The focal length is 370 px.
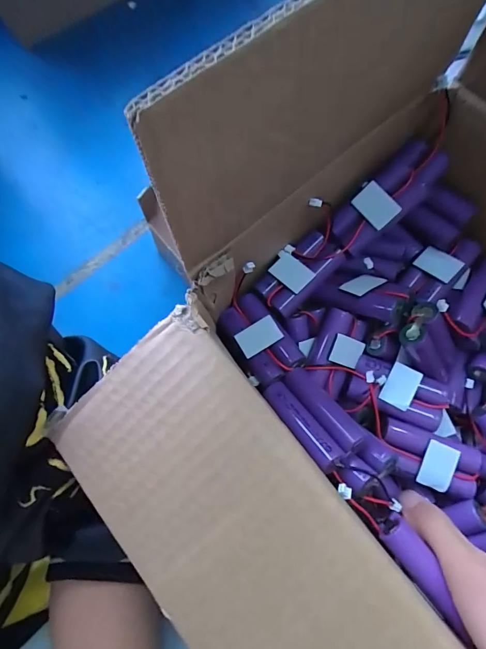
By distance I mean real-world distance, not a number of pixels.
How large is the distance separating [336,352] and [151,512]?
0.16 metres

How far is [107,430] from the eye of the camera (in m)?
0.21

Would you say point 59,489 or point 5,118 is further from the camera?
point 5,118

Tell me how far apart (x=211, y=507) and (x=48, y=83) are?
164.5cm

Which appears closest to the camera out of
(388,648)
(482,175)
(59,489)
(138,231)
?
(388,648)

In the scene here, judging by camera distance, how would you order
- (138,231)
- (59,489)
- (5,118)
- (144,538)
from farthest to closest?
(5,118), (138,231), (59,489), (144,538)

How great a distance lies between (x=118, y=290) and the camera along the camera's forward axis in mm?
1184

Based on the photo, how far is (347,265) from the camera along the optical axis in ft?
0.95

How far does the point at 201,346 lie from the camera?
0.647 ft

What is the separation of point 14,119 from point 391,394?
159.9cm

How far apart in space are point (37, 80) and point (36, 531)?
5.241 ft

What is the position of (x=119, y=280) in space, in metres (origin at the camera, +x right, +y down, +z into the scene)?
(-0.392, -0.138, 1.179)

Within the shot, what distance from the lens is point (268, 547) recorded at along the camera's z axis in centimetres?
17.7

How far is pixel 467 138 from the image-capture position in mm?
244

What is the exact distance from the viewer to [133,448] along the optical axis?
0.20 metres

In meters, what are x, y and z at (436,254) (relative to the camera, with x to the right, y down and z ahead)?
(0.152, -0.054, 0.292)

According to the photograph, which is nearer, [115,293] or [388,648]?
[388,648]

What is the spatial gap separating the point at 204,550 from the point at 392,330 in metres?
0.19

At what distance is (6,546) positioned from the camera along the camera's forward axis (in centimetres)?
23.1

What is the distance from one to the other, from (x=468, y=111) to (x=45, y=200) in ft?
4.64

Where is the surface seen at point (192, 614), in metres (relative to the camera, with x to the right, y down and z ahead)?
(-0.025, 0.142, 0.183)

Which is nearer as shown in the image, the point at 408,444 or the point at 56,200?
the point at 408,444

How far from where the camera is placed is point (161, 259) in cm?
116.1
